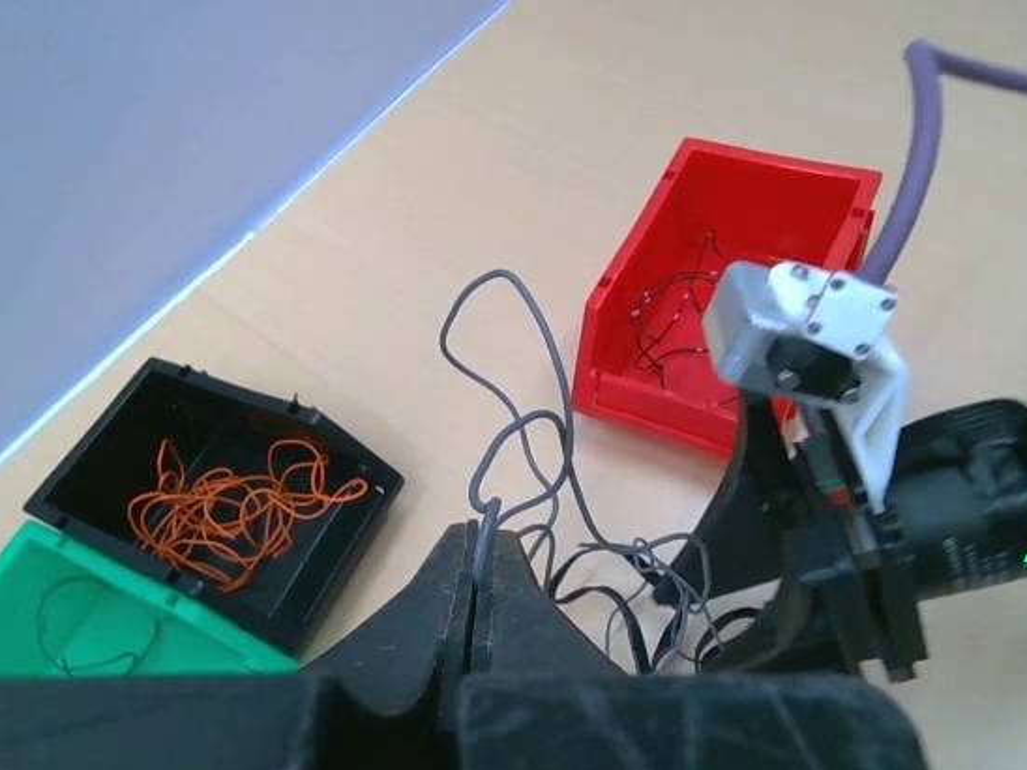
range to the green bin at (55, 609): 44 centimeters
width of the glossy black bin at (218, 422): 12 centimeters
real distance the glossy black bin at (218, 422) to the green bin at (55, 609): 15 centimeters
